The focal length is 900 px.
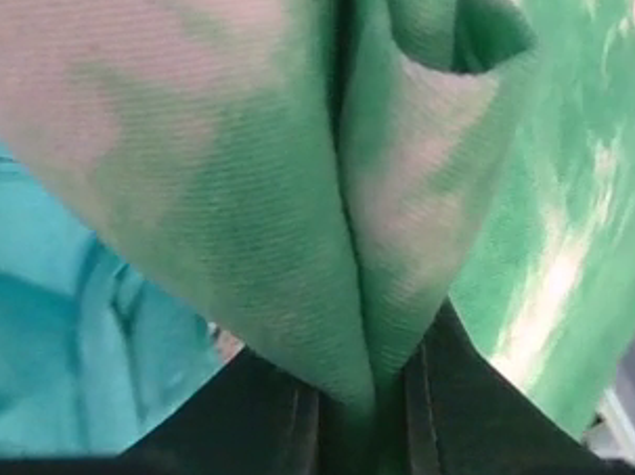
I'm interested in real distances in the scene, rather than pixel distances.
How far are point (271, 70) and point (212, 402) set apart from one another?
33mm

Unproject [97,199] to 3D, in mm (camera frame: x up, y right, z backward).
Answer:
(4, -22, -94)

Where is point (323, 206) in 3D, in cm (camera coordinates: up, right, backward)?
(0.3, 0.1, -9.4)

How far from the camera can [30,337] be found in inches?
14.89

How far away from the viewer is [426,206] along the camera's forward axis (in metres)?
0.096

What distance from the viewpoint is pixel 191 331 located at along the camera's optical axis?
0.392m

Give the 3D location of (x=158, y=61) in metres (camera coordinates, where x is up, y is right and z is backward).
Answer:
(0.017, -0.015, -0.087)

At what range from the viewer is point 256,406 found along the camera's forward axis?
9.0 centimetres

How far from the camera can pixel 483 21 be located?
0.099 meters

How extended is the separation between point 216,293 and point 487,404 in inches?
1.19

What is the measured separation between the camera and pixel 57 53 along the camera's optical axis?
0.087m

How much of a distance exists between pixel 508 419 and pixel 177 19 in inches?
1.94

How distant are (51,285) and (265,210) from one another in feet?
1.024

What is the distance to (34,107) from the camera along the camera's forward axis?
0.089 meters

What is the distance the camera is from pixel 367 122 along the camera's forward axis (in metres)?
0.093

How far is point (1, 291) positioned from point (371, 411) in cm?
30.9

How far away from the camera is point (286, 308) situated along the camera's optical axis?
0.316 ft
